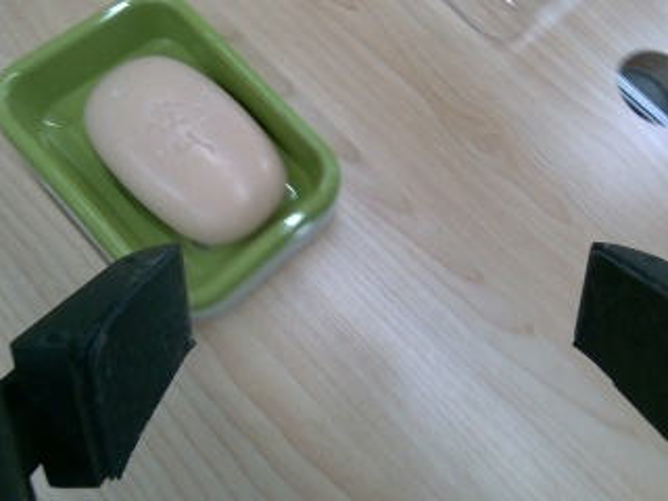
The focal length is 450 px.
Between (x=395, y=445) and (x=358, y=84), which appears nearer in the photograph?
(x=395, y=445)

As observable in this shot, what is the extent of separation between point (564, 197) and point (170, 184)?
0.608 ft

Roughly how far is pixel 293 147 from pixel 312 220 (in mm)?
37

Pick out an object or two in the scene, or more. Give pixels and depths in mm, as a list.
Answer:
- dish [42,94]: 197 mm
- soap [182,147]: 181 mm

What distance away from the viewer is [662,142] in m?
0.233

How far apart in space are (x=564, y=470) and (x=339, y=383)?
104 millimetres

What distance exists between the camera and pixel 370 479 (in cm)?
18.6

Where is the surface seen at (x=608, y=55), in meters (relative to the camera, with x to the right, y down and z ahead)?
(0.155, -0.110, 0.246)

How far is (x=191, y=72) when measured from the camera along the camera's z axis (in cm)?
19.5

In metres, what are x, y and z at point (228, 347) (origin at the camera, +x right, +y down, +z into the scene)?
(-0.045, 0.042, 0.198)

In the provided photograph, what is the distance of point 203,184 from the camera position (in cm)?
17.9

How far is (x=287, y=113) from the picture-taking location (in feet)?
0.626

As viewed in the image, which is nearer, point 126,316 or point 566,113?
point 126,316

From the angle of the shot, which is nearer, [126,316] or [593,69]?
[126,316]

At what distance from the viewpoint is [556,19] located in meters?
0.251

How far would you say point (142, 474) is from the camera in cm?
18.3

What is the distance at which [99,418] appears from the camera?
6.5 centimetres

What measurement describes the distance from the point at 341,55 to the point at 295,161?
78mm
